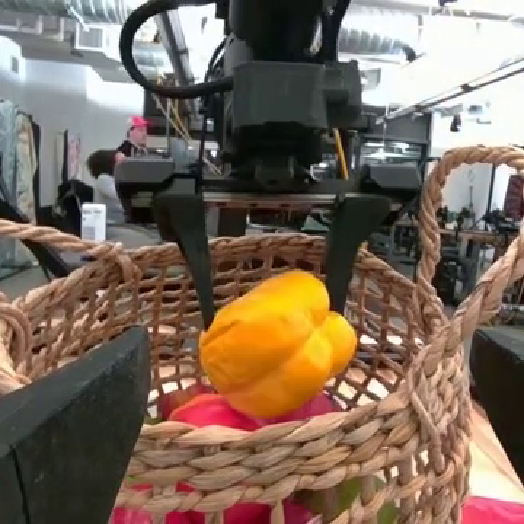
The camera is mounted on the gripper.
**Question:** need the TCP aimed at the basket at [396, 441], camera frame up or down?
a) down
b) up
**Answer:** a)

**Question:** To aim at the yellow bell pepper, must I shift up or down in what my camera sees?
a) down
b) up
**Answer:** a)

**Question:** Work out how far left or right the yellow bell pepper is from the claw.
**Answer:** 0.5 cm left

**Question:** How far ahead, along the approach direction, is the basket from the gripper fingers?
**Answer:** 2.9 cm

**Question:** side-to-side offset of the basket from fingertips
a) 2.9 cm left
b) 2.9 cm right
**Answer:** b)

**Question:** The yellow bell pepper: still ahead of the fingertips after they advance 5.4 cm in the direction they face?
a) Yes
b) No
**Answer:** a)

